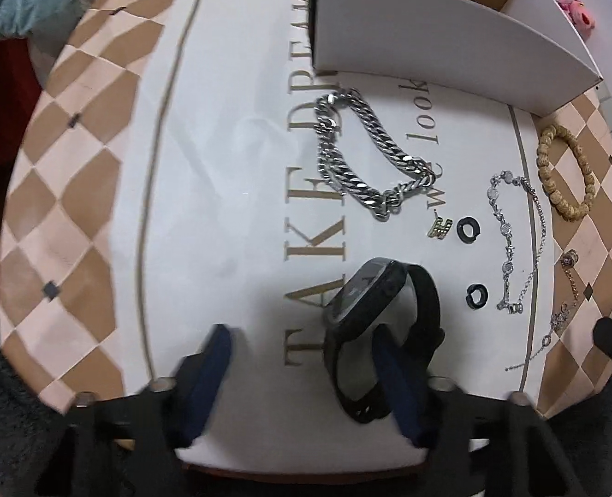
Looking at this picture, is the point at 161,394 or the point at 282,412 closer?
the point at 161,394

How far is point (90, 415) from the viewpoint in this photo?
5.3cm

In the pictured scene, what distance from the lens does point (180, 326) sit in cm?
12.7

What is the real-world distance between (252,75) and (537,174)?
192 mm

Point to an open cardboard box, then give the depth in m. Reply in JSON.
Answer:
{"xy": [445, 38], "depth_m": 0.097}

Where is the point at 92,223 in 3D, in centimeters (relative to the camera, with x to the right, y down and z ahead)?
(-12.4, -1.5, 13.0)

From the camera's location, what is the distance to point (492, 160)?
13.8 cm

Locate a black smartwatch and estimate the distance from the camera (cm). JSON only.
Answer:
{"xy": [378, 310], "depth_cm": 10.2}

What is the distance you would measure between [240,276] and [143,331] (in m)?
0.063

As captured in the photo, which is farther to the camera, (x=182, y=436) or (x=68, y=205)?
(x=68, y=205)

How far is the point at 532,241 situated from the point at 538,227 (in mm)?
12

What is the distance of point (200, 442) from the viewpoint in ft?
0.407

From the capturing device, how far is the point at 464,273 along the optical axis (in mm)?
132

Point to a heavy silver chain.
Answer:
[357, 157]

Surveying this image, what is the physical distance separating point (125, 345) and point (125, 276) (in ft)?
0.125

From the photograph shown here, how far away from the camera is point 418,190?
135 millimetres

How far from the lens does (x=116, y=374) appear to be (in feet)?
0.409

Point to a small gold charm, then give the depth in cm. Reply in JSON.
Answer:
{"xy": [438, 227], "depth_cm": 13.4}

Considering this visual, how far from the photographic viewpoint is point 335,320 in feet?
0.349

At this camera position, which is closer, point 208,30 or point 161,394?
point 161,394

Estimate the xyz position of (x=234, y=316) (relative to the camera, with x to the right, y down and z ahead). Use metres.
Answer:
(-0.034, 0.032, 0.128)
